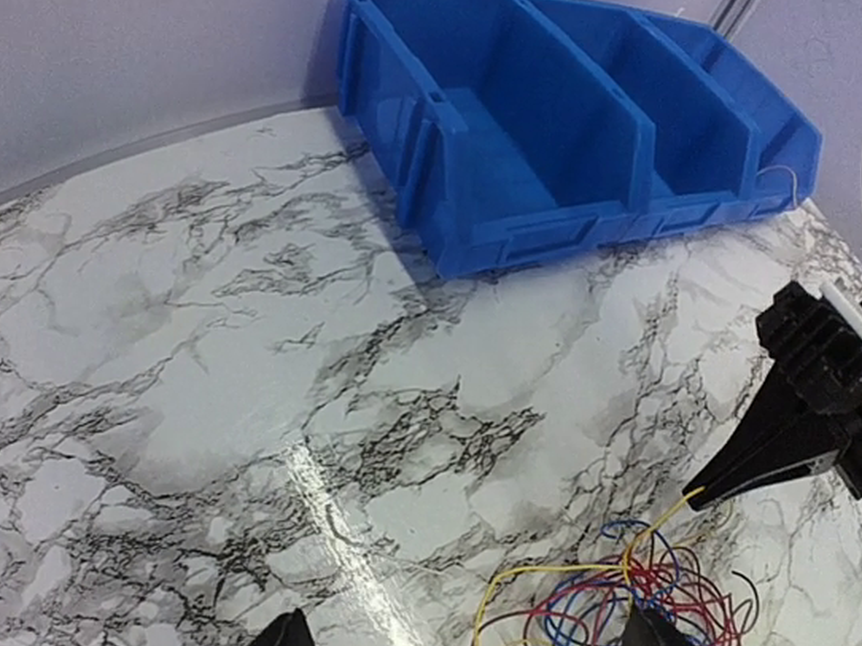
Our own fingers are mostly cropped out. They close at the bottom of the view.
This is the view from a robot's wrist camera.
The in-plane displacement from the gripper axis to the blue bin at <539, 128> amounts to 6.1 cm right and 9.1 cm up.
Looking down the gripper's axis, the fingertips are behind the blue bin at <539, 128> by 39.1 cm.
